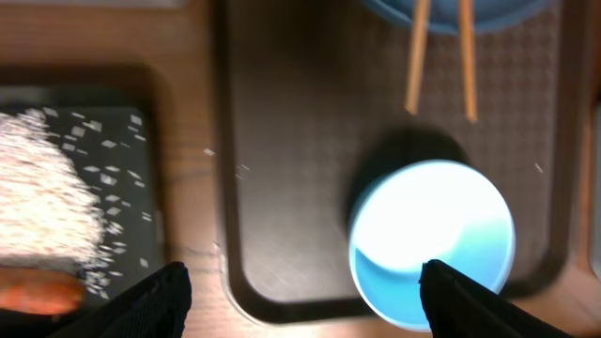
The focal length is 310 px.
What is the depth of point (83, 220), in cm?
22.4
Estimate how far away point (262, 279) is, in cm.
24.6
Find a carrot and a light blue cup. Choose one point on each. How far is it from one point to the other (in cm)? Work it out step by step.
Carrot: at (38, 291), depth ≈ 21.1 cm
Light blue cup: at (430, 212), depth ≈ 25.2 cm
Offset across the image ≈ 29.5 cm
Depth offset = 25.2 - 21.1 = 4.1 cm
Straight-line distance = sqrt(offset across the image^2 + depth offset^2) = sqrt(29.5^2 + 4.1^2) = 29.8 cm
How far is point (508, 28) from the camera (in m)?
0.248
